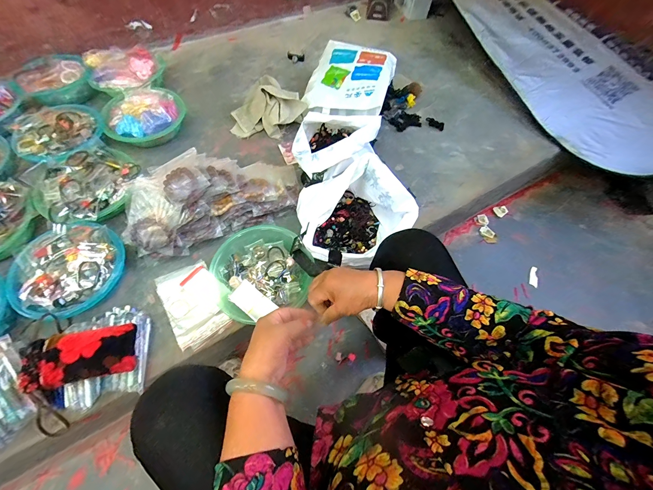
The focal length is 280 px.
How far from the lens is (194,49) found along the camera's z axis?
1167mm

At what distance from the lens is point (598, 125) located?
1028mm

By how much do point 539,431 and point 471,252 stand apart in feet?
3.01

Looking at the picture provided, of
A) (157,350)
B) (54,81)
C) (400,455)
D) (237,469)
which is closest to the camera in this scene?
(400,455)

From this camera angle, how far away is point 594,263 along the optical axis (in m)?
1.01

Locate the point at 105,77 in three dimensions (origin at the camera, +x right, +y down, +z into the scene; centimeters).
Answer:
(-71.8, -54.5, 91.0)

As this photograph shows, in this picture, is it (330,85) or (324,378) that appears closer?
(324,378)

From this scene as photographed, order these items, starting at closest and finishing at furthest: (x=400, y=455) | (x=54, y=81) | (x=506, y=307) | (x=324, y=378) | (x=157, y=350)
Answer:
(x=400, y=455)
(x=506, y=307)
(x=157, y=350)
(x=324, y=378)
(x=54, y=81)

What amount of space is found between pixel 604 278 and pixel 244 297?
3.981 ft

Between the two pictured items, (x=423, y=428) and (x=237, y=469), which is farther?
(x=237, y=469)

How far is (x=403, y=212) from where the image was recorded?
659 mm

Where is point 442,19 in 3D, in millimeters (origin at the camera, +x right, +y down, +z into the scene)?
(573, -1111, 1384)

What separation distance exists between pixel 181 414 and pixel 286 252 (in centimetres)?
41.1

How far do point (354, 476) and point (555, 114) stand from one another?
1324 millimetres

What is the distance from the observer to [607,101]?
1.04 m

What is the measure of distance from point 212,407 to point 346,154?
0.65 metres

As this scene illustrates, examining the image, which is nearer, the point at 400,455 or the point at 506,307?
the point at 400,455

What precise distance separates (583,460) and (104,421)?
93.4 centimetres

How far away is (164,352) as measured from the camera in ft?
2.06

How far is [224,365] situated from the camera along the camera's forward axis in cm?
75.7

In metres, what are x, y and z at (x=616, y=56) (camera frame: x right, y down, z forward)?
(1.105, -0.718, 1.067)

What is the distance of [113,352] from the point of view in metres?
0.55

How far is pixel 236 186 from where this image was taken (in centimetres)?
70.2
